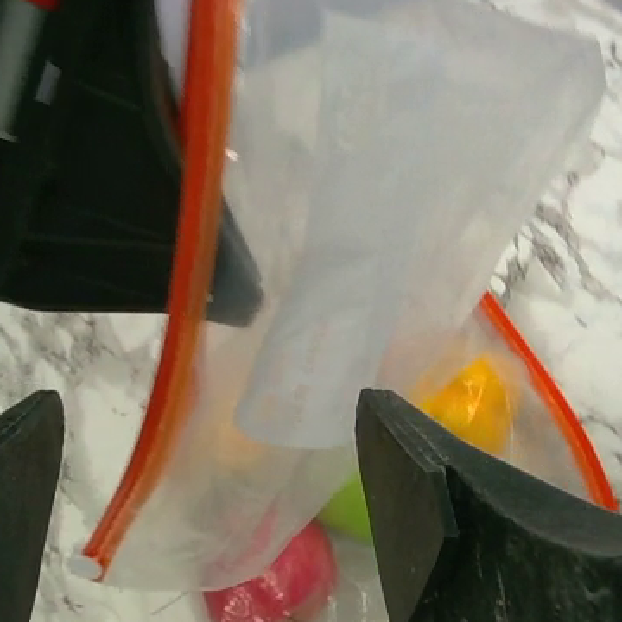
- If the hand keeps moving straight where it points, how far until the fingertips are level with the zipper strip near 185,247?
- 4.3 cm
